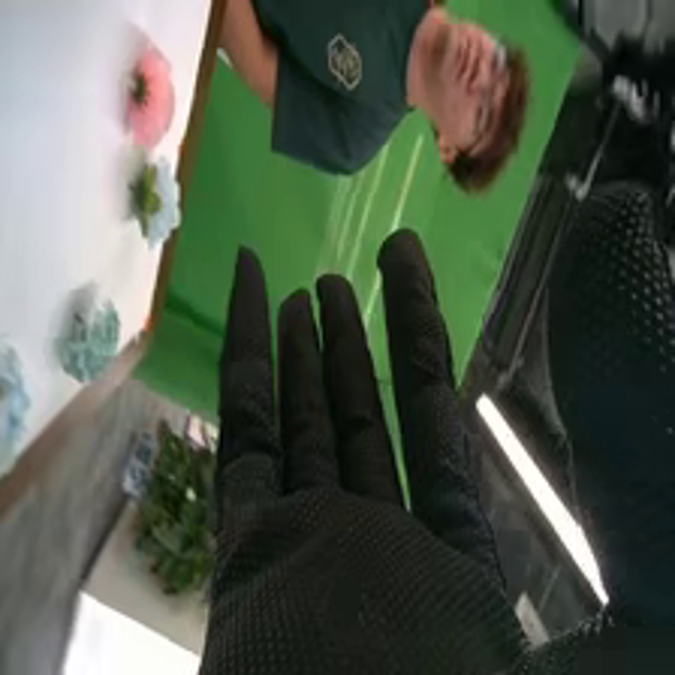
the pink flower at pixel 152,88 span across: 3.4cm
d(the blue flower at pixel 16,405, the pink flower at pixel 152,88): 15.4cm
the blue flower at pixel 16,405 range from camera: 20.3cm
